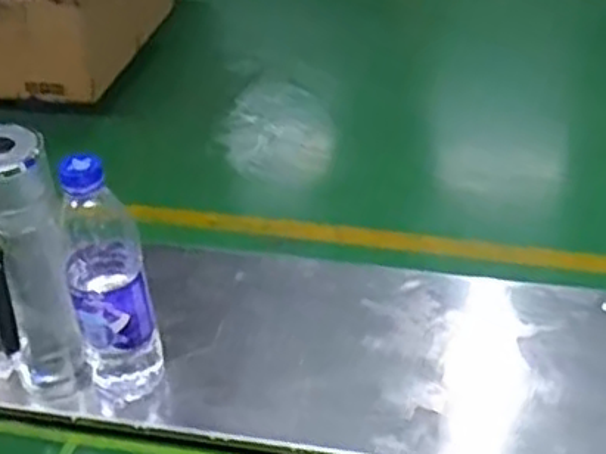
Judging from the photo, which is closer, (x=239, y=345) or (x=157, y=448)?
(x=157, y=448)

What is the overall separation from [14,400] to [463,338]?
1.379ft

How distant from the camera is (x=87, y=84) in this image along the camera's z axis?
2.77m

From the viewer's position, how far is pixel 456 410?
761mm

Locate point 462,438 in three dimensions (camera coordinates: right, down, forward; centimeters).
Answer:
(13.6, 18.0, 74.0)

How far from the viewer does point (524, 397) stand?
0.76m

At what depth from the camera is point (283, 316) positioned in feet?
2.82

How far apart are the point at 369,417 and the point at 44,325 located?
0.29 metres

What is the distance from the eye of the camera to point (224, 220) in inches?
90.16

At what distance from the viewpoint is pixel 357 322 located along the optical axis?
846 mm

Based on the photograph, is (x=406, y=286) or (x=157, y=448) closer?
(x=157, y=448)

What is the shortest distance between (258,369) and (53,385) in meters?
0.19

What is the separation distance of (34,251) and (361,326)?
320 mm

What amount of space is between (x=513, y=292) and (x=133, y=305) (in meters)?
0.38

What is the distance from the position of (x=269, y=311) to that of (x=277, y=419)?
128 millimetres

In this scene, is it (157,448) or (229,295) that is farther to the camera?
(229,295)

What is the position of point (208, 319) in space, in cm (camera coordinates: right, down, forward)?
(-9.3, 9.1, 85.2)

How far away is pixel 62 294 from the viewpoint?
72.5cm

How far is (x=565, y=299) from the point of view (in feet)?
2.81

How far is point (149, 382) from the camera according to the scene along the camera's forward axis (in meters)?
0.77

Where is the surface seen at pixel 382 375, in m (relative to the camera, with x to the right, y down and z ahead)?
(0.073, 0.136, 0.797)
